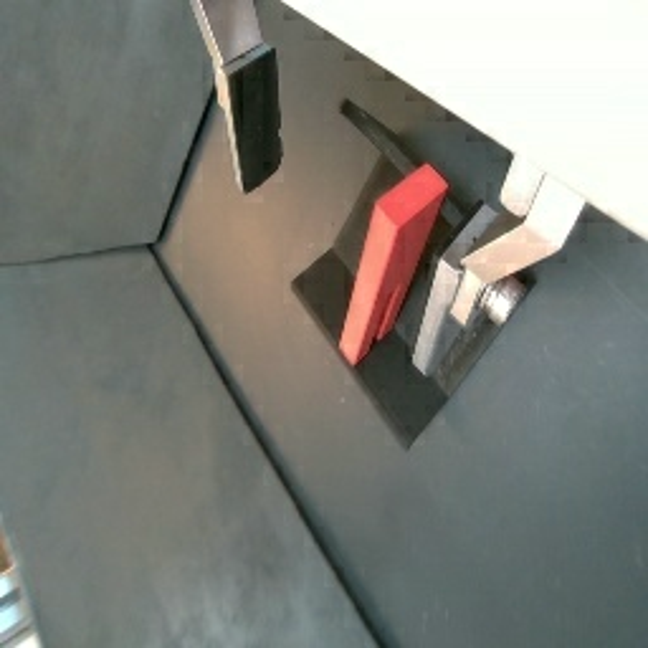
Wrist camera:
From the look of it, the surface at 408,97 is 0.271 m from the camera.
The distance from the camera to the surface at 327,110 is 0.306 m.
As the crow flies, the surface at 256,332 to the surface at 327,110 is 0.156 m.
In camera coordinates, the surface at 256,332 has a depth of 0.363 m.
Taking depth into account, the surface at 408,97 and the surface at 284,312 are 0.160 m apart.
The surface at 82,537 and the surface at 297,520 are 0.182 m apart.
The surface at 284,312 has a depth from the camera of 0.343 m.
